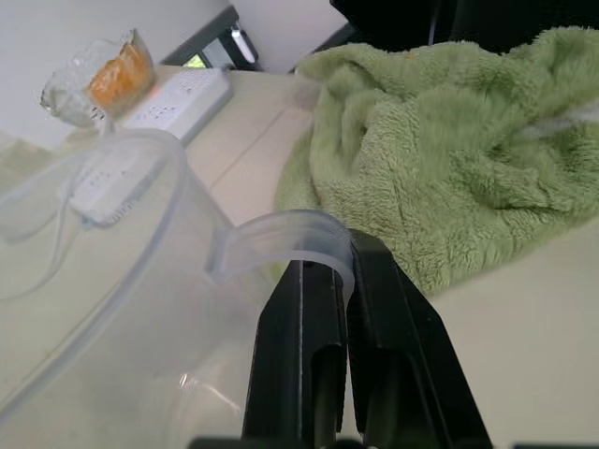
Tell me the distance from the camera to the green towel near (450, 168).
6.0 in
Tell me the distance from the camera to the spot at pixel (441, 203).
5.9 in
Depth of the spot at pixel (488, 79) from the viewer?
5.8 in
Check: the spot at pixel (483, 272) nearer than 9 in to camera?
yes
does the spot at pixel (542, 230) exceed 3 in in distance from the camera
yes
